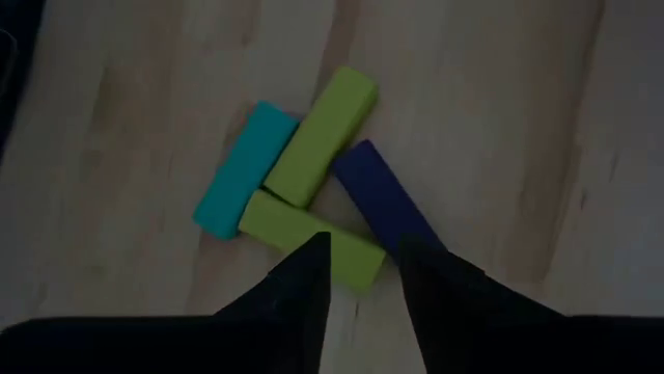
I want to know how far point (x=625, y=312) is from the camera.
approx. 158 millimetres
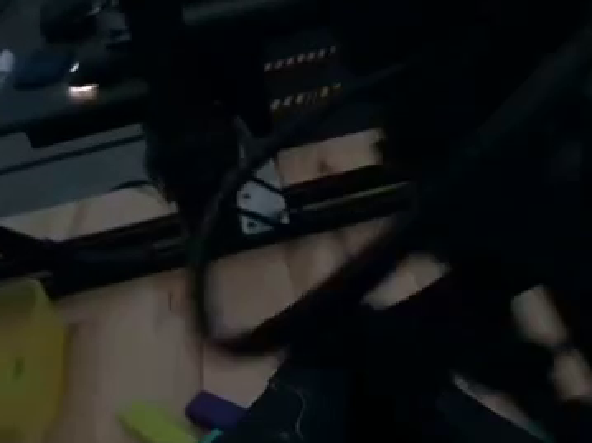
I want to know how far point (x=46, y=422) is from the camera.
approx. 444 millimetres
